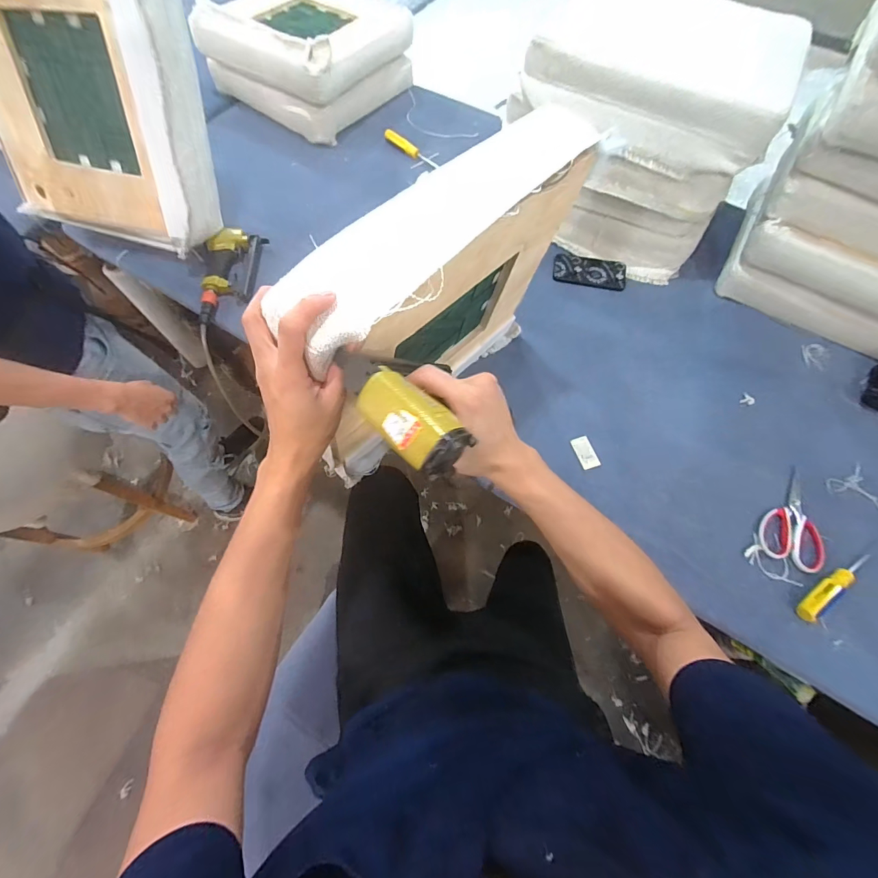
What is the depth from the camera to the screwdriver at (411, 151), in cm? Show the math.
Opposite edges: (384, 131), (436, 168)
Real span parallel to the image plane ≈ 17.8 cm
Apparent span = √((436 − 384)² + (168 − 131)²) = 64 px
Focal length ≈ 400 px
Distance = focal length × real span ÷ apparent span = 400 × 17.8 ÷ 64 = 111.2 cm
